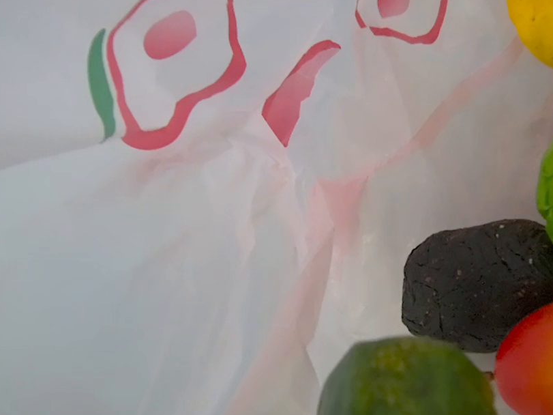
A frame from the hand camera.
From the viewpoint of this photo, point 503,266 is 0.166 m away.
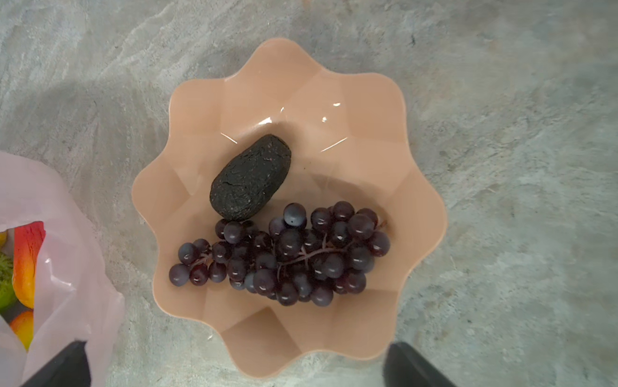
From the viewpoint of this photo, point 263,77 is 0.285 m away.
